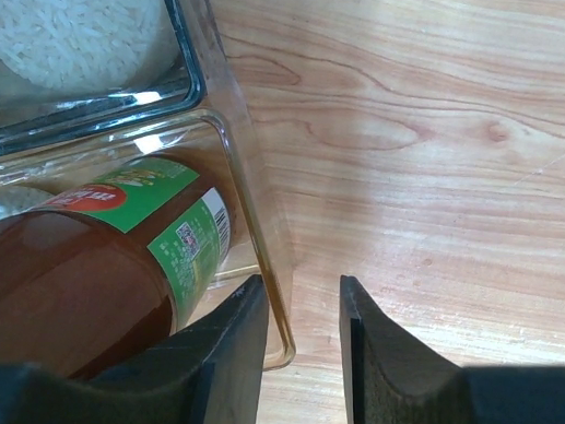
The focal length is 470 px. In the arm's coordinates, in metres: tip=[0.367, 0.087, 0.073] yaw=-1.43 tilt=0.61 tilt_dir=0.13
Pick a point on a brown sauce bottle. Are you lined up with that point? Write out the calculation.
Brown sauce bottle: at (61, 291)
Going straight down, the gripper lands at: (307, 239)
Error right in the image ≈ -0.049 m
Error up in the image ≈ 0.019 m (measured parallel to the ground, though from here the point appears below the landing spot)
Image right, in the arm's axes = (cos(yaw), sin(yaw)) = (cos(-1.43), sin(-1.43)) = (0.140, -0.990)
Image up, in the arm's axes = (-sin(yaw), cos(yaw)) = (0.990, 0.140)
Move = error right * image right + error up * image up = -0.049 * (0.140, -0.990) + 0.019 * (0.990, 0.140) = (0.012, 0.051) m
Goal = tip + move = (0.367, 0.087) + (0.012, 0.051) = (0.379, 0.138) m
Distance to move = sqrt(0.012^2 + 0.051^2) = 0.052 m
Lined up (within 0.02 m)? 0.052 >= 0.02, so no
